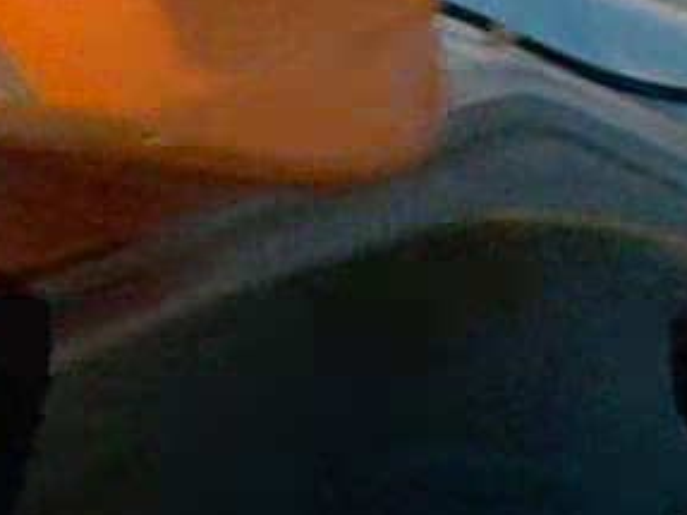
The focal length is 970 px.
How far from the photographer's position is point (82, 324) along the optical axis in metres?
0.185

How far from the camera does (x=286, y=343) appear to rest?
23.6cm

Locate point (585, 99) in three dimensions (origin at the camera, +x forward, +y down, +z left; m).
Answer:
(0.369, -0.061, -0.091)

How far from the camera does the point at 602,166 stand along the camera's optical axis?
0.327 metres

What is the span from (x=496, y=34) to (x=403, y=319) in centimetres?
17.9

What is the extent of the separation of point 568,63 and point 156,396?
0.859 feet

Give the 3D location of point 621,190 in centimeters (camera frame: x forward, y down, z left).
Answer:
(31.9, -2.2, -9.1)

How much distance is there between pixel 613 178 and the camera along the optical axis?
323 millimetres

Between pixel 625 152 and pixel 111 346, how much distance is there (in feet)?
0.700

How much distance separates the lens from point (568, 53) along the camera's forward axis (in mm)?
408

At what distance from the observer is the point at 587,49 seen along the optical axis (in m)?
0.405

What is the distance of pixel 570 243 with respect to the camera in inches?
12.00

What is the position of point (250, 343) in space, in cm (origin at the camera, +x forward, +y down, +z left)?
(22.5, 2.0, 2.2)

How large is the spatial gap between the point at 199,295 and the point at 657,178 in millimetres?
185

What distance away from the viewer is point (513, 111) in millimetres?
342

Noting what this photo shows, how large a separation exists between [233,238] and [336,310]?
0.037 meters

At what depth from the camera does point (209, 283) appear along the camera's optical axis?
21.1cm
